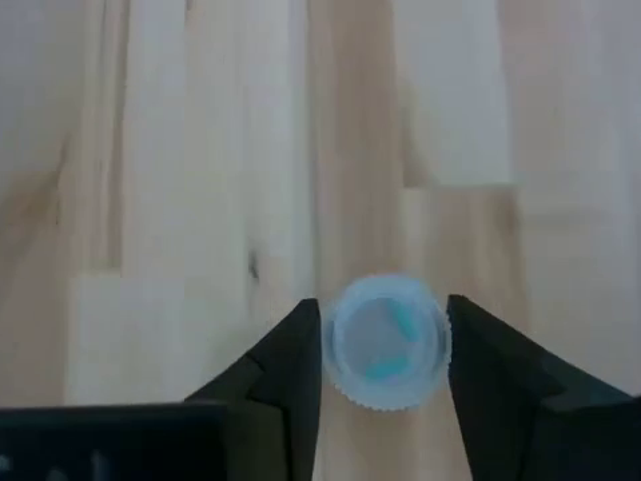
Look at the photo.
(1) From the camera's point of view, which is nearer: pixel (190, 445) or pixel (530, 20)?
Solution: pixel (190, 445)
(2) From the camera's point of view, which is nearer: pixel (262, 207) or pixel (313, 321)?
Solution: pixel (313, 321)
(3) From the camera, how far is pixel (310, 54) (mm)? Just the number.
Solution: 181
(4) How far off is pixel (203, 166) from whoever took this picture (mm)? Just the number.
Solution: 176
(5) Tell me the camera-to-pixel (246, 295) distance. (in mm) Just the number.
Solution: 166
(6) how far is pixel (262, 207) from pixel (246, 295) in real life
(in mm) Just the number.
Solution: 35
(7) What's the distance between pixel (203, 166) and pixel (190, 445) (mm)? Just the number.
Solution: 152
